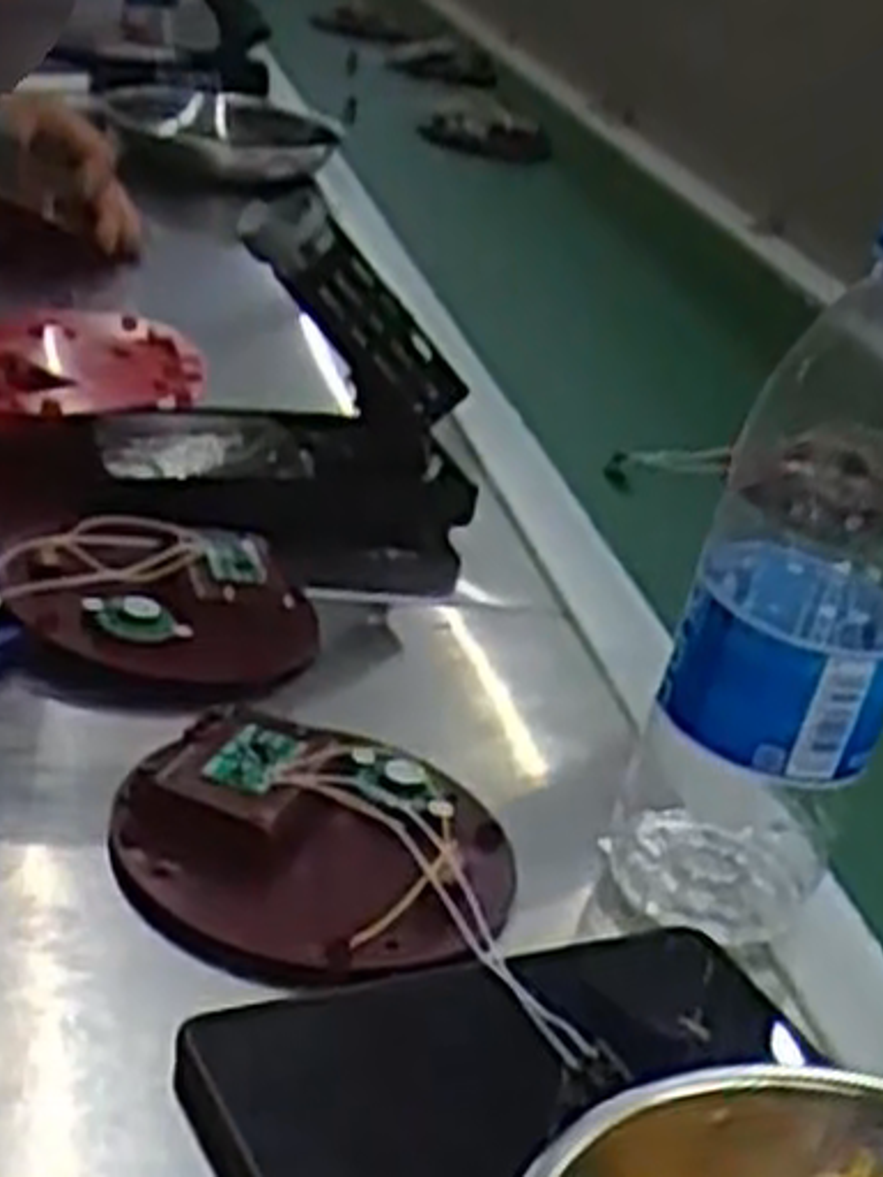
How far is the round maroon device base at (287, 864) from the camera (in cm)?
51.2
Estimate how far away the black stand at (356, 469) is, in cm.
72.1
